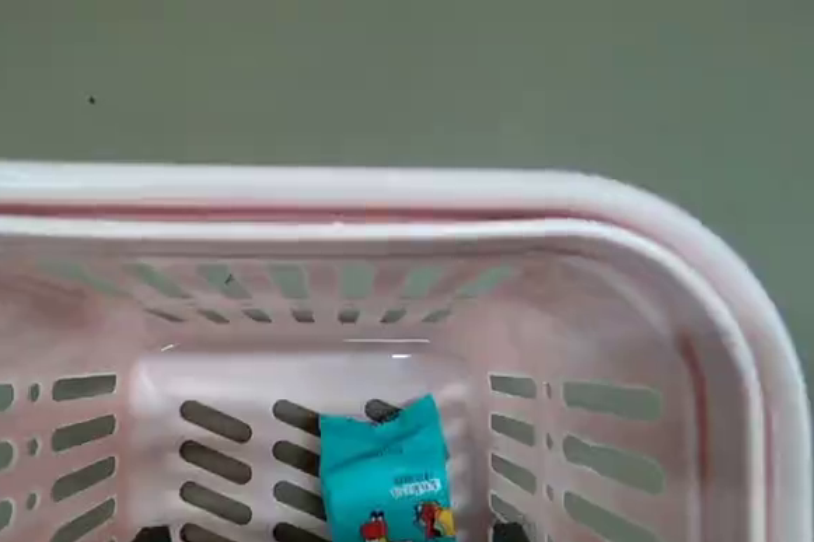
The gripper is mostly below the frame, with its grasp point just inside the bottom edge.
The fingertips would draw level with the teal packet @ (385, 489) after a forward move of 58 millimetres.
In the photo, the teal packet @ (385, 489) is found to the right of the gripper.
